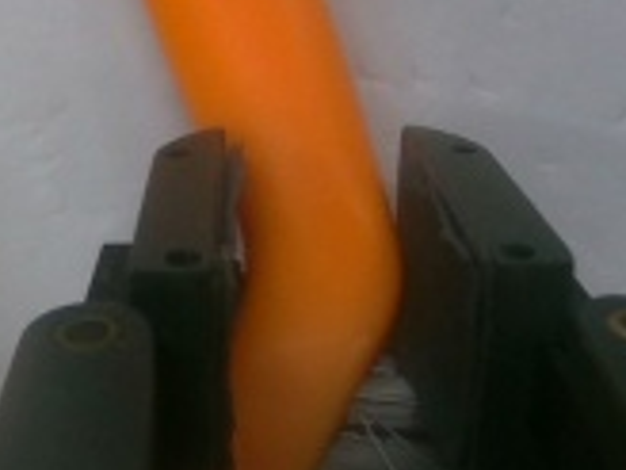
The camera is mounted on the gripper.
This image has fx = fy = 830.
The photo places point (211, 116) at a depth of 95 millimetres.
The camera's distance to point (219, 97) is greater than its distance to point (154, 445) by 35 millimetres.
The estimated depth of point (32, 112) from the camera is 122 millimetres.
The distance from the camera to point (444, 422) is 85 millimetres.
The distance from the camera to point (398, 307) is 92 millimetres.
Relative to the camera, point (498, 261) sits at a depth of 74 millimetres.
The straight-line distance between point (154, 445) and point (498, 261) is 33 millimetres.
